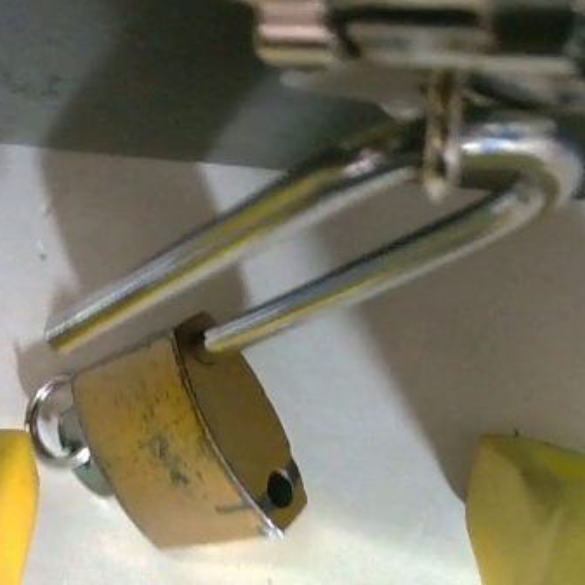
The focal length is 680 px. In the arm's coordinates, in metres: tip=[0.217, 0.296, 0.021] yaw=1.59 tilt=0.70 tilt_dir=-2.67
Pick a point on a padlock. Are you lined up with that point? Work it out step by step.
Padlock: at (183, 441)
Going straight down, the gripper lands at: (258, 467)
Gap right in the picture ~ -0.007 m
Gap up in the picture ~ 0.005 m
Picture right, in the arm's axes = (cos(yaw), sin(yaw)) = (cos(1.59), sin(1.59)) = (-0.019, 1.000)
Picture up, in the arm's axes = (-sin(yaw), cos(yaw)) = (-1.000, -0.019)
Move = gap right * picture right + gap up * picture up = -0.007 * (-0.019, 1.000) + 0.005 * (-1.000, -0.019) = (-0.005, -0.007) m
New position = tip + move = (0.217, 0.296) + (-0.005, -0.007) = (0.212, 0.289) m
Length of the move = sqrt((-0.005)**2 + (-0.007)**2) = 0.009 m
Lined up (within 0.02 m)? 0.009 < 0.02, so yes
